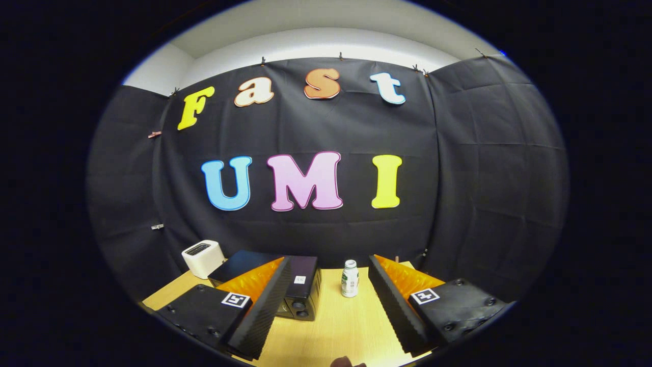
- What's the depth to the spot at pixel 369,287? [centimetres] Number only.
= 55.3
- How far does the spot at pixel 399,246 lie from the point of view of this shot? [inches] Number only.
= 36.5
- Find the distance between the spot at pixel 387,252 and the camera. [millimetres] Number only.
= 921
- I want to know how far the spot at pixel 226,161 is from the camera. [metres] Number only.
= 0.796
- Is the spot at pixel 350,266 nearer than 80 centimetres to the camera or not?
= Yes.
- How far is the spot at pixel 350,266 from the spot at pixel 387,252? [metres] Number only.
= 0.516
